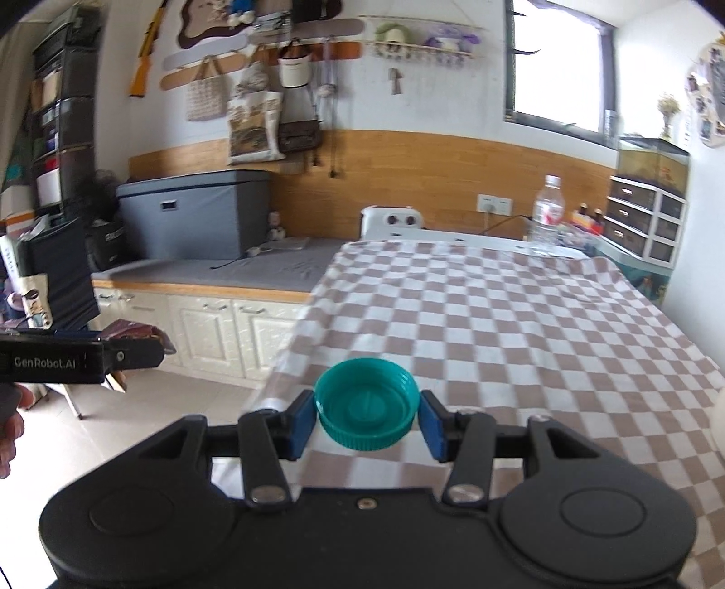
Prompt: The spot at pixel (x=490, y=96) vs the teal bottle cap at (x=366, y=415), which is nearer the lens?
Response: the teal bottle cap at (x=366, y=415)

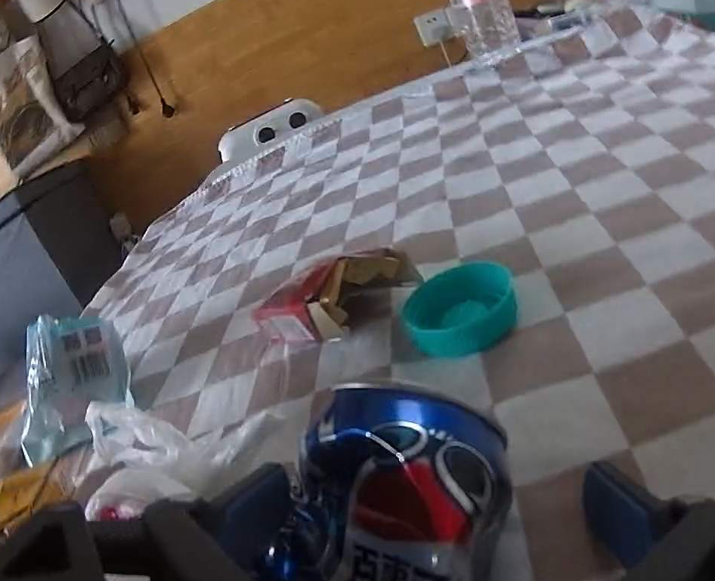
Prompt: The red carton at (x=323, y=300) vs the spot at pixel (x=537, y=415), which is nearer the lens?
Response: the spot at pixel (x=537, y=415)

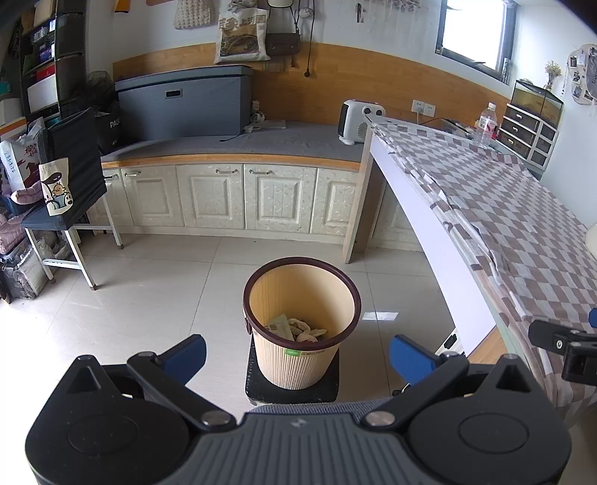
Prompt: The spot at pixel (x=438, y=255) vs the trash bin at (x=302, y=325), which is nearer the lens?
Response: the spot at pixel (x=438, y=255)

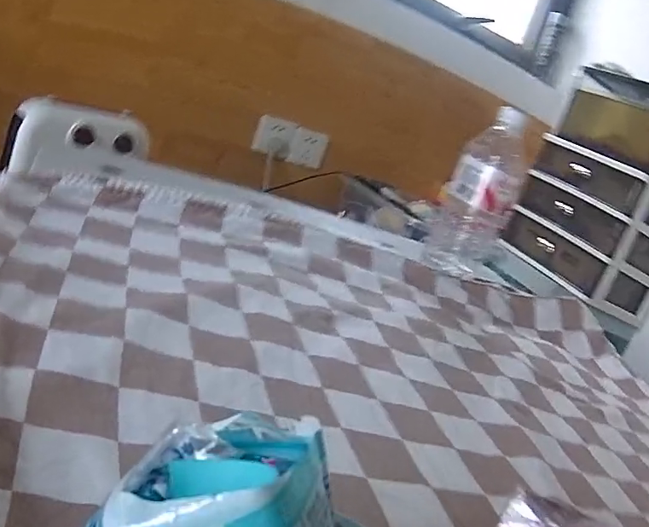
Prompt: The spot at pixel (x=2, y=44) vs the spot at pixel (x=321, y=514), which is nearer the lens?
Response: the spot at pixel (x=321, y=514)

